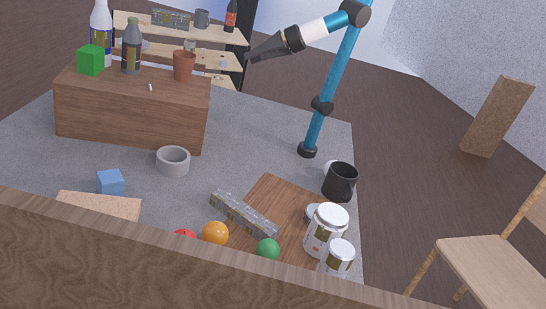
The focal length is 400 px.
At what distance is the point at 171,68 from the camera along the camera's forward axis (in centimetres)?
144.0

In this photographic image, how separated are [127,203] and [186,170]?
0.235m

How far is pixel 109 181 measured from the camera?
974 millimetres

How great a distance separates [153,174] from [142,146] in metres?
0.131

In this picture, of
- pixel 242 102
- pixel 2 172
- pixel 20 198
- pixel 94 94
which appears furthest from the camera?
pixel 242 102

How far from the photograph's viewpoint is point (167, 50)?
229.2 centimetres

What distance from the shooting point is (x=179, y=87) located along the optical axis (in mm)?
1218

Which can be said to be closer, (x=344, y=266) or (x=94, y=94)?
(x=344, y=266)

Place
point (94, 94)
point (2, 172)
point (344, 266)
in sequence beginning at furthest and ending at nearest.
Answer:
point (94, 94) > point (2, 172) > point (344, 266)

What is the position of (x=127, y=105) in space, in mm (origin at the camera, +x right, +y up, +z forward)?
(-411, 139, 1123)

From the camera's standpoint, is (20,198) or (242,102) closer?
(20,198)

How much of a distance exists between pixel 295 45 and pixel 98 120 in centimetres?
61.2

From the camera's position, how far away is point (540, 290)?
1617 millimetres

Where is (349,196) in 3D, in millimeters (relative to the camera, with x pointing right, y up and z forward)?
(225, -121, 1159)

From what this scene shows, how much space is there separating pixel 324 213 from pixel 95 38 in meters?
0.826

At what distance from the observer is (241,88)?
7.748 ft

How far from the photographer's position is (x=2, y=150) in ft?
3.460

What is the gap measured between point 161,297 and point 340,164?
0.940 meters

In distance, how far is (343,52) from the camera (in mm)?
1203

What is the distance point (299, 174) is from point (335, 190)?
14.8 cm

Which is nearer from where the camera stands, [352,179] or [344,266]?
[344,266]

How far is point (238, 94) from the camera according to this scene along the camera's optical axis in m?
1.682

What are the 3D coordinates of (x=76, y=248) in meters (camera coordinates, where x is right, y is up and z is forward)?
(-0.171, -0.082, 0.345)
